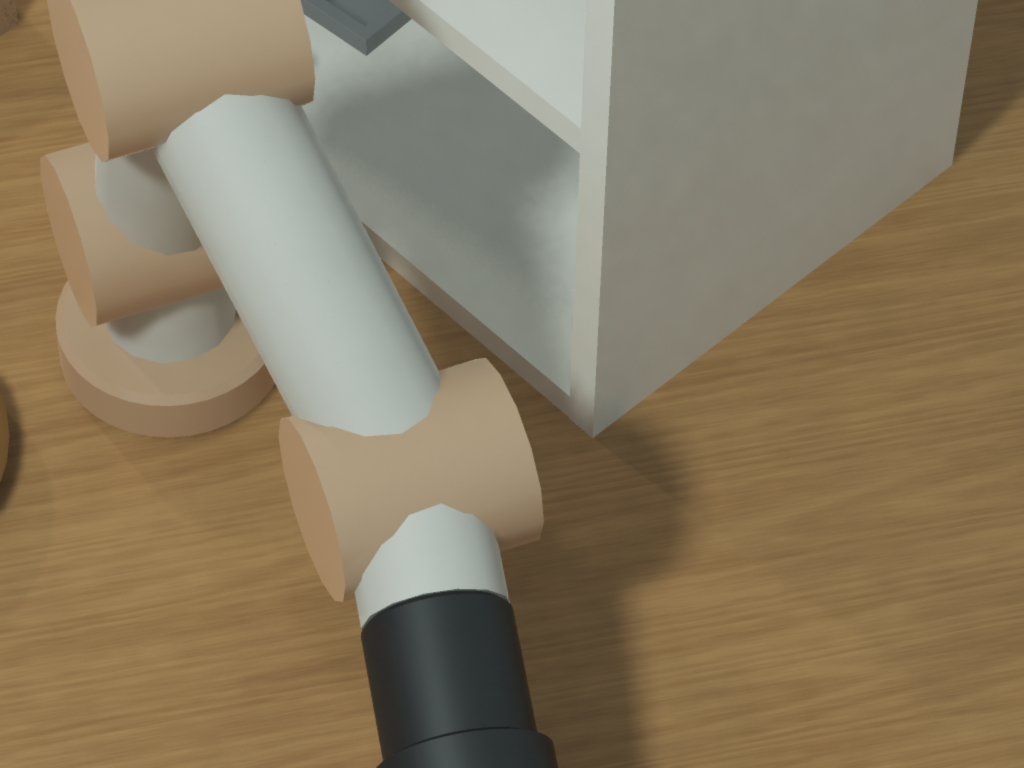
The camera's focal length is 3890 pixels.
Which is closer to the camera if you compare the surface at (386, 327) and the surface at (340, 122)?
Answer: The surface at (386, 327)
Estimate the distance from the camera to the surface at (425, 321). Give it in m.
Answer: 2.08 meters
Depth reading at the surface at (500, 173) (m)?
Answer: 2.12 meters
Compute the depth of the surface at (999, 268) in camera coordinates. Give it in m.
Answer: 2.10 meters
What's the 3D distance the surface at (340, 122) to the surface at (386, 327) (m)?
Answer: 0.37 meters
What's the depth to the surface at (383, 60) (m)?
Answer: 2.17 meters
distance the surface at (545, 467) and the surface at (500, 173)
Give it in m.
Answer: 0.19 meters
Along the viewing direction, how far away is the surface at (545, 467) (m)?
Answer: 2.02 meters
